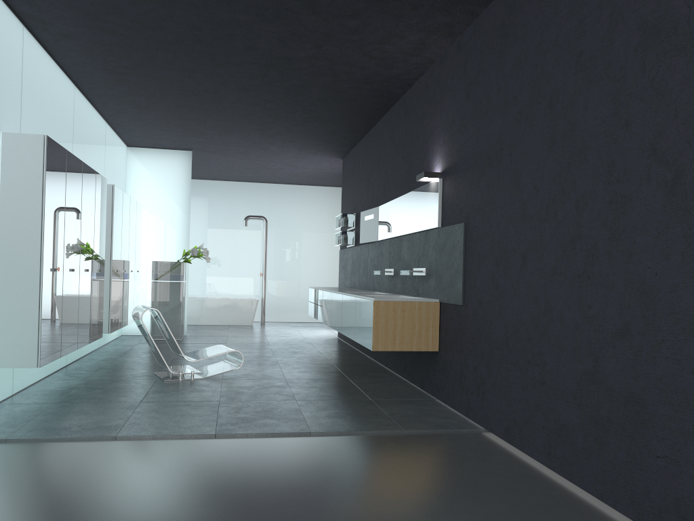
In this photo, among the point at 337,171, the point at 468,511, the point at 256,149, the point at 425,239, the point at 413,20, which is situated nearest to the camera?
the point at 468,511

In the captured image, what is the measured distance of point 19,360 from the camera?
567 centimetres

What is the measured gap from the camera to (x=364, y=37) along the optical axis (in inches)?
246

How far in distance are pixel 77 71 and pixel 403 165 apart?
4.32 m

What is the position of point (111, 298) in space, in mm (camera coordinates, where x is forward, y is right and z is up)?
(8933, -3501, -374)

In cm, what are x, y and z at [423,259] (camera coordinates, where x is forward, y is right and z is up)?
(706, 90, 17)

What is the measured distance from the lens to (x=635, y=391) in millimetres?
3312

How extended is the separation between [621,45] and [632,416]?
2.14 meters

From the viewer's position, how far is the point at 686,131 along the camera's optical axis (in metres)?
2.99

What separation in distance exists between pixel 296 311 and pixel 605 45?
43.9 feet

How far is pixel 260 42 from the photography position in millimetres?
6443

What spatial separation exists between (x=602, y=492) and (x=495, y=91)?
3332 millimetres

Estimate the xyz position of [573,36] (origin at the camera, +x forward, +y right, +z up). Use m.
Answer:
(4.04, 1.52, 1.59)

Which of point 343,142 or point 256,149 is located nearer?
point 343,142

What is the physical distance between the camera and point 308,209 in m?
16.5

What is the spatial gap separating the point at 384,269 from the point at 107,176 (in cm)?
513

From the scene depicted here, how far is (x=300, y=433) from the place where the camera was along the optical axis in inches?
197

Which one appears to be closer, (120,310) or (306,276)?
(120,310)

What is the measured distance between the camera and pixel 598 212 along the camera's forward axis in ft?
12.1

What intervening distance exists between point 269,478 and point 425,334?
9.67ft

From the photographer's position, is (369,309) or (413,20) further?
(369,309)

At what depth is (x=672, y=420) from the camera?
303 cm

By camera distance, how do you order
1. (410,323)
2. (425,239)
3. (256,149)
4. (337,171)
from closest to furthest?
(410,323) < (425,239) < (256,149) < (337,171)
